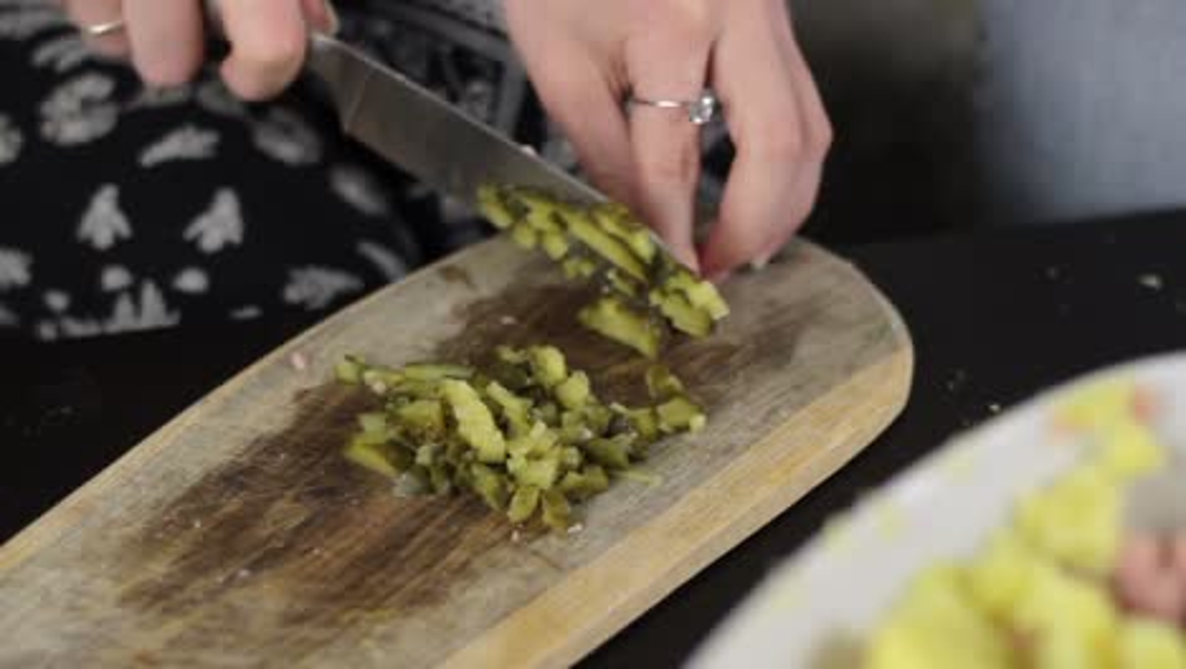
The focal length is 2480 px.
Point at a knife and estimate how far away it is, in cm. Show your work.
Location: (429, 130)
Edges: (307, 64), (599, 201)
Span in the image = sqrt((599 - 307)**2 + (201 - 64)**2) = 323 px
Physical span ~ 9.4 cm
Depth = focal length * physical span / span in the image = 2480 * 9.4 / 323 = 72.2 cm
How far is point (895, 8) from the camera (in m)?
0.856
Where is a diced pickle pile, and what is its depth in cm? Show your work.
Location: (510, 429)
Edges: (358, 426), (698, 429)
Span in the image = sqrt((698 - 358)**2 + (429 - 426)**2) = 340 px
Physical span ~ 8.8 cm
Depth = focal length * physical span / span in the image = 2480 * 8.8 / 340 = 64.2 cm
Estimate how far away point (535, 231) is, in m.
0.720
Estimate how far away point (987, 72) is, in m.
0.858
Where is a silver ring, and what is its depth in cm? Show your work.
Location: (693, 105)
Edges: (627, 100), (718, 107)
Span in the image = sqrt((718 - 627)**2 + (107 - 100)**2) = 91 px
Physical span ~ 2.6 cm
Depth = focal length * physical span / span in the image = 2480 * 2.6 / 91 = 70.9 cm
